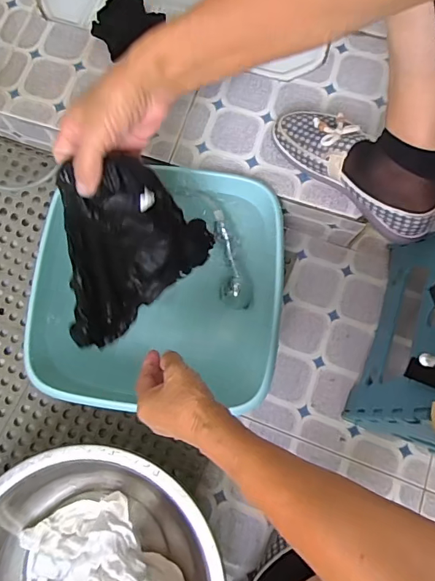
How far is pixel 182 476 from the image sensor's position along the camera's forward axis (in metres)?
0.649

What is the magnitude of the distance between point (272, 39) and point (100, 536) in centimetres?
54.3

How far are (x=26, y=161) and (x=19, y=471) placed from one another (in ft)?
1.521

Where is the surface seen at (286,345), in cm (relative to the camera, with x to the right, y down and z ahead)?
(10.5, 8.3, 68.9)

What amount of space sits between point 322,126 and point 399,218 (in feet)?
0.517

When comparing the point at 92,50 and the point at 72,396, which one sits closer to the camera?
the point at 72,396

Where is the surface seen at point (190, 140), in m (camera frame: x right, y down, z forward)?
(-0.039, -0.219, 0.630)

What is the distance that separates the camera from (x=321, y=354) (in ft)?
2.256

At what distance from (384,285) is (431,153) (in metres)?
0.262

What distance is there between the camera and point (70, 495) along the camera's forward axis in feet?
2.037

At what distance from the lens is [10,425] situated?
0.647 m

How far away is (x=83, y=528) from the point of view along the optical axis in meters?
0.567

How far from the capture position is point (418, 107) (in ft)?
1.481

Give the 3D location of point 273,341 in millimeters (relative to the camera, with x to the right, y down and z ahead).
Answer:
(74, 67, 604)

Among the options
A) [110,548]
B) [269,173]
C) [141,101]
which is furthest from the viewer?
[269,173]

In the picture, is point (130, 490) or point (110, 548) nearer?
point (110, 548)

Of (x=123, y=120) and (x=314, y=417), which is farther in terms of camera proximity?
(x=314, y=417)

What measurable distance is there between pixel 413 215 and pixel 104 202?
36.4cm

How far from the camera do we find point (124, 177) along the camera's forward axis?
0.397 m

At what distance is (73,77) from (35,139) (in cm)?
11.9

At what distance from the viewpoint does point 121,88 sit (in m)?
0.335

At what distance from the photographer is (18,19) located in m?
0.671

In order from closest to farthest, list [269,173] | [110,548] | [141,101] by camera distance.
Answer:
[141,101], [110,548], [269,173]
